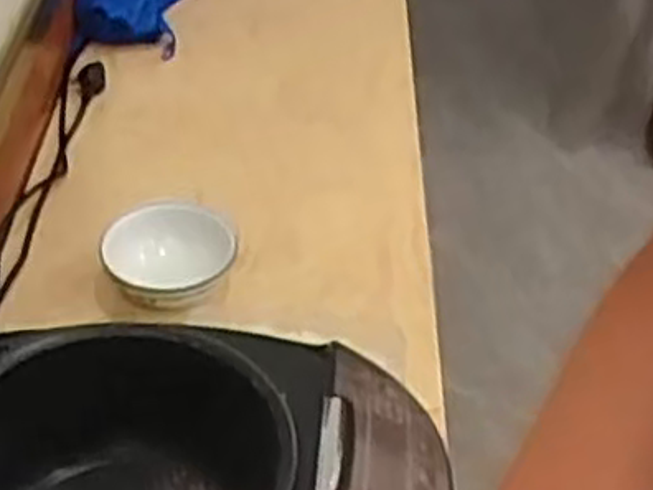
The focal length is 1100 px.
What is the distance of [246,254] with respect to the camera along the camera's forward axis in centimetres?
105.3

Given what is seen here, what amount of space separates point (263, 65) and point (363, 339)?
19.91 inches

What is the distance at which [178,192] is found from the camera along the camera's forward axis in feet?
3.891

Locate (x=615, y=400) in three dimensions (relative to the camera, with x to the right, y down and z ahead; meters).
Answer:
(0.096, 0.052, 0.391)

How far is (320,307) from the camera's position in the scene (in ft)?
3.081

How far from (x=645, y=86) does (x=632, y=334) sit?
240.2 cm

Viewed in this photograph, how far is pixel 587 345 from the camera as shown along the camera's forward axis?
0.419 meters

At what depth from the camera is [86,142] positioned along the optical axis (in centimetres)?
118.5

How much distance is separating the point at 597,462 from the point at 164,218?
0.655 meters

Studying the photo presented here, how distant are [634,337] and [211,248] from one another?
624 millimetres

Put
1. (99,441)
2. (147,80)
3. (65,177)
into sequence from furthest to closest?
(147,80) → (65,177) → (99,441)

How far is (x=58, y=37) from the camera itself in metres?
1.361

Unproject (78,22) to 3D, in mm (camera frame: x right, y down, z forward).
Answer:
(-293, -264, 1279)

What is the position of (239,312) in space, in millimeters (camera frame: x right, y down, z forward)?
(-72, 56, 915)

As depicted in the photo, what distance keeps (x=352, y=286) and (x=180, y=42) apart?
475mm

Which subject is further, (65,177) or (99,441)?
(65,177)

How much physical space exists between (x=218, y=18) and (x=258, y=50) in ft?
0.316

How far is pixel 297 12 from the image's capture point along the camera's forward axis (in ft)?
4.596

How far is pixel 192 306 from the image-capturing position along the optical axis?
35.96 inches

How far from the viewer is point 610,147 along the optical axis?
278.1 centimetres

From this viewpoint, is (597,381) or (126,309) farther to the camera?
(126,309)

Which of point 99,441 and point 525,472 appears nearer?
point 525,472

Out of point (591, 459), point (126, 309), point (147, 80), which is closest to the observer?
point (591, 459)
